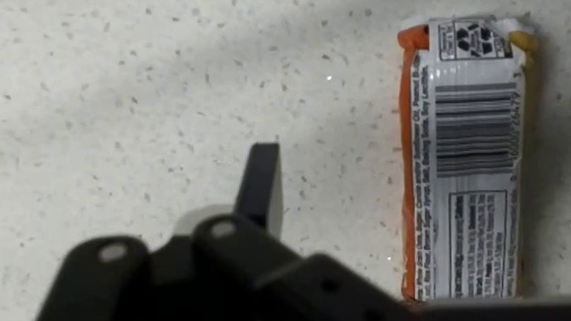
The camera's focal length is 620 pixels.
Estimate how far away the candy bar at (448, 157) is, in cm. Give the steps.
Actual size ~ 3.8 cm
Edges: (404, 157), (522, 157)
Apparent size = 522 - 404 = 118 px
Distance = focal length * actual size / apparent size = 620 * 3.8 / 118 = 20.0 cm
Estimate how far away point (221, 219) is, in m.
0.116
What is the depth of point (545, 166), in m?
0.229
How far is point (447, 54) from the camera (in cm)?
19.0
